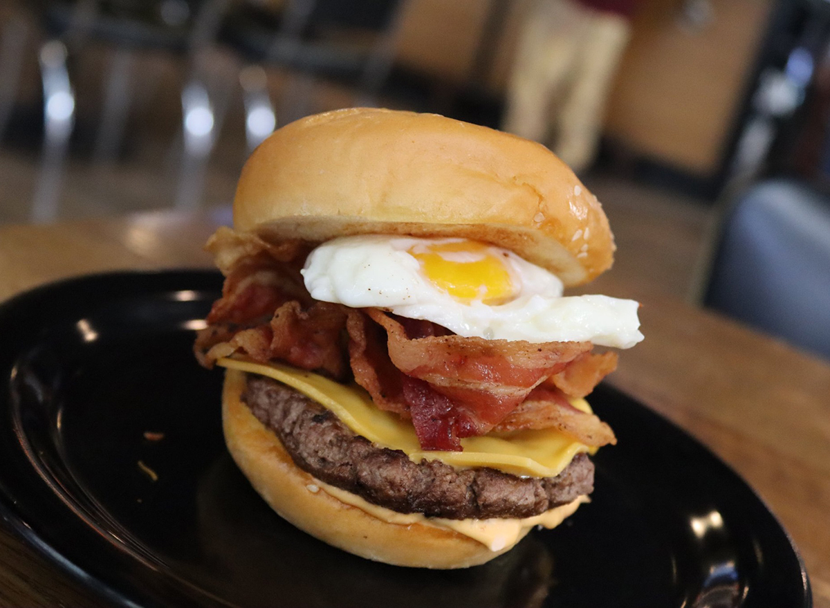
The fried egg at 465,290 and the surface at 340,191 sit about 4.4 cm from each other.
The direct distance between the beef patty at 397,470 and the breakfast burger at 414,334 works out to 3.8 cm.
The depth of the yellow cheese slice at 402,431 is 32.5 cm.
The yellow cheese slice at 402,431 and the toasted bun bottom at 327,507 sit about 3.0 cm from each other.
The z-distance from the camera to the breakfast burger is 32.7 cm.
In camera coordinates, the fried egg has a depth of 32.6 cm.
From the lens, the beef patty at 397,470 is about 31.5 cm away.
